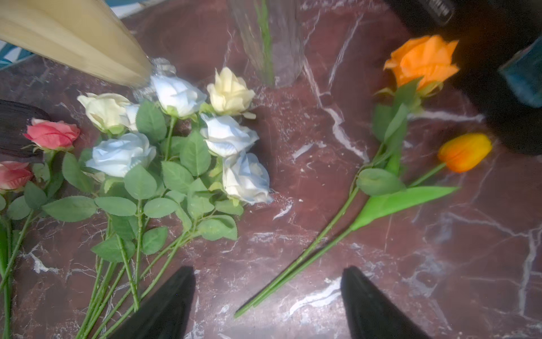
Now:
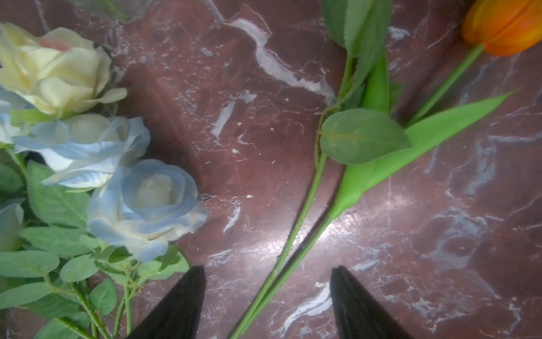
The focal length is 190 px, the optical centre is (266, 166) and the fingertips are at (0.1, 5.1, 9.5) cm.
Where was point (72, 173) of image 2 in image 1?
[224, 141]
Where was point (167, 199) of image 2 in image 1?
[262, 176]
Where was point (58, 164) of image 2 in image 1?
[219, 134]
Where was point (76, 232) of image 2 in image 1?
[191, 177]
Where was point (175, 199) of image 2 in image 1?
[265, 179]
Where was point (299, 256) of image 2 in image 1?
[320, 252]
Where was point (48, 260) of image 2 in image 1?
[150, 190]
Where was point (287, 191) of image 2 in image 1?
[326, 205]
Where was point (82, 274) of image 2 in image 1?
[155, 213]
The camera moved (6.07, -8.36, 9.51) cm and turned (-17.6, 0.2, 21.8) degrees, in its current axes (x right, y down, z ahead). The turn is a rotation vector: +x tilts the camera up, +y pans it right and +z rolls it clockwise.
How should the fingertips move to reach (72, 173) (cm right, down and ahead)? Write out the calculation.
In image 1: (224, 141)
Lens distortion: small
With the camera's turn undone = (224, 141) rotated by (17.6, -0.2, -21.8) degrees = (202, 98)
Shift in x = 202 − 72 = 130 px
Pixels from centre = 202 − 266 = -64 px
Depth = (focal length × move right − pixels from centre × move ahead) ÷ shift = (190 × 6.07 − (-64) × 9.51) ÷ 130 = (1153.3 − (-608.64)) ÷ 130 = 1761.94 ÷ 130 = 13.6 cm
Right of the camera = (x − centre x) × depth ÷ focal length = (72 − 266) × 13.6 ÷ 190 = -13.9 cm
Down from the camera = (y − centre y) × depth ÷ focal length = (173 − 166) × 13.6 ÷ 190 = 0.5 cm
From the fingertips = (right, down, depth) − fingertips = (-13.9, 0.5, 13.6) − (0.1, 5.1, 9.5) = (-14.0, -4.6, 4.1) cm
Would closing now pinch that exact spot? no
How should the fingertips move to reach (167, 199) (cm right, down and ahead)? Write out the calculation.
In image 1: (262, 176)
Lens distortion: small
With the camera's turn undone = (262, 176) rotated by (17.6, -0.2, -21.8) degrees = (254, 119)
Shift in x = 254 − 167 = 87 px
Pixels from centre = 254 − 266 = -12 px
Depth = (focal length × move right − pixels from centre × move ahead) ÷ shift = (190 × 6.07 − (-12) × 9.51) ÷ 87 = (1153.3 − (-114.12)) ÷ 87 = 1267.42 ÷ 87 = 14.6 cm
Right of the camera ≈ -7.6 cm
Down from the camera ≈ 2.3 cm
From the fingertips = (right, down, depth) − fingertips = (-7.6, 2.3, 14.6) − (0.1, 5.1, 9.5) = (-7.7, -2.8, 5.1) cm
Would closing now pinch that exact spot? no
